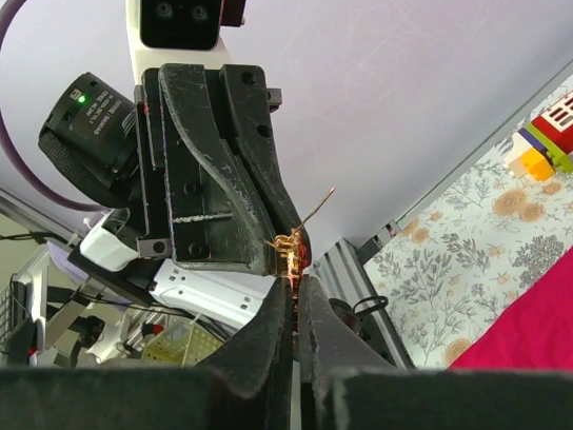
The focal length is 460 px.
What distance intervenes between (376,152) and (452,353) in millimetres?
382

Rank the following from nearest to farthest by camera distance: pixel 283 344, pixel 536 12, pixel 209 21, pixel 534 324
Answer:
pixel 283 344
pixel 209 21
pixel 534 324
pixel 536 12

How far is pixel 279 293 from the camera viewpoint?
0.403ft

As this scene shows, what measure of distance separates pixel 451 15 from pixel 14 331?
0.81m

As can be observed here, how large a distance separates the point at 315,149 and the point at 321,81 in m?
0.11

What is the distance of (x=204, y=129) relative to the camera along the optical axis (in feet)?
0.70

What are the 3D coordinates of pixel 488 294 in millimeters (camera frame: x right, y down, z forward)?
(244, 96, 540)

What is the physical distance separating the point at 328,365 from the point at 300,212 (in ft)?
2.47

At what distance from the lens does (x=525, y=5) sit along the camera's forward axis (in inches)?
27.78

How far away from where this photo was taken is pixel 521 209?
1.903 ft

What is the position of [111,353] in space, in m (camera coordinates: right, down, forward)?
(-0.492, 0.389, 1.275)

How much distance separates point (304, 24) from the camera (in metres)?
0.68

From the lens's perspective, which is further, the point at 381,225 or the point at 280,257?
the point at 381,225

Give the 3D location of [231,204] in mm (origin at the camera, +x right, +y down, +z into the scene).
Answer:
(-23, -4, 195)

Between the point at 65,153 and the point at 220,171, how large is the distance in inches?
5.90

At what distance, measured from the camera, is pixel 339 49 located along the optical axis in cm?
70.3

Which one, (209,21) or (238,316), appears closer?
(209,21)

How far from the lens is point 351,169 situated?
2.625ft

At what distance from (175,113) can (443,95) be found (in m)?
0.65

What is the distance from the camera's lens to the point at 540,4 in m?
0.71

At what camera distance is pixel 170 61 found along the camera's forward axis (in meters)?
0.25

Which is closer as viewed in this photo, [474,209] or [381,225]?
[474,209]

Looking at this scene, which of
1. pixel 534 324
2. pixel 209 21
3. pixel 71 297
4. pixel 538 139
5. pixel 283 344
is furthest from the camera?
pixel 71 297
